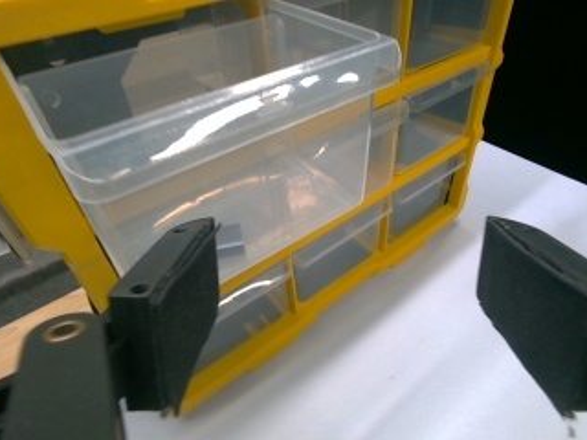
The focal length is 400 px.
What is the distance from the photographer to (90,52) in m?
0.165

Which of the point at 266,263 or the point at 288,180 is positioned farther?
the point at 266,263

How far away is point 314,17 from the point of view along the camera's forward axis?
0.170 metres

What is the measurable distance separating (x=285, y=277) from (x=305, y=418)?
11.8 centimetres

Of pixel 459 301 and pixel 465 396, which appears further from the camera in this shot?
pixel 459 301

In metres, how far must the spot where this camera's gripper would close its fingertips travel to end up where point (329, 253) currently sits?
0.259

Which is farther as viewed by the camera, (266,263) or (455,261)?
(455,261)

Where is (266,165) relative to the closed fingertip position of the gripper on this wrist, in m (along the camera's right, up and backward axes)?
(-0.024, 0.027, -0.038)

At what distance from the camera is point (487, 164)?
58.2 cm

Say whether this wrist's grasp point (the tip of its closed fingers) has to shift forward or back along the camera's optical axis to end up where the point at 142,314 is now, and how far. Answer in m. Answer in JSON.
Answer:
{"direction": "back", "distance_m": 0.043}

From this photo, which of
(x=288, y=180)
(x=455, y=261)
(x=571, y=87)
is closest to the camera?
(x=288, y=180)

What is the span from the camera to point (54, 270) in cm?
132.4

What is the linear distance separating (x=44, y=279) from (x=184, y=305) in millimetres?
1453

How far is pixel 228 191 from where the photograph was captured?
14.6cm

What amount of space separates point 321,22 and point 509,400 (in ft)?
1.080

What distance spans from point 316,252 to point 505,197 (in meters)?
0.330

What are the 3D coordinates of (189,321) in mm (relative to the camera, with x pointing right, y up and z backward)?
(-22, -21, -84)

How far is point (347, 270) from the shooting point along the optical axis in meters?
0.408

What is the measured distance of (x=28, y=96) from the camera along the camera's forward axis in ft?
0.465

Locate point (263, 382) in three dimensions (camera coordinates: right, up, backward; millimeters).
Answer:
(-27, -144, -351)

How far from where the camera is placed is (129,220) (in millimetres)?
126

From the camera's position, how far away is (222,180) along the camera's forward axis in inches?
5.60

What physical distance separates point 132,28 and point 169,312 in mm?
144

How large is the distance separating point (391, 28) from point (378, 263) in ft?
0.758

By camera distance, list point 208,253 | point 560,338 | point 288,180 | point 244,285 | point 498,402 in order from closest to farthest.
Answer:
1. point 560,338
2. point 208,253
3. point 288,180
4. point 244,285
5. point 498,402

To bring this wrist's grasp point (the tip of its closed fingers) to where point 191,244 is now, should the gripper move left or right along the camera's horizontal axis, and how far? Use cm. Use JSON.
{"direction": "left", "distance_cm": 3.6}

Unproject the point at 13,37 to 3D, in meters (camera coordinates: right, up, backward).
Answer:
(-0.099, 0.065, -0.143)
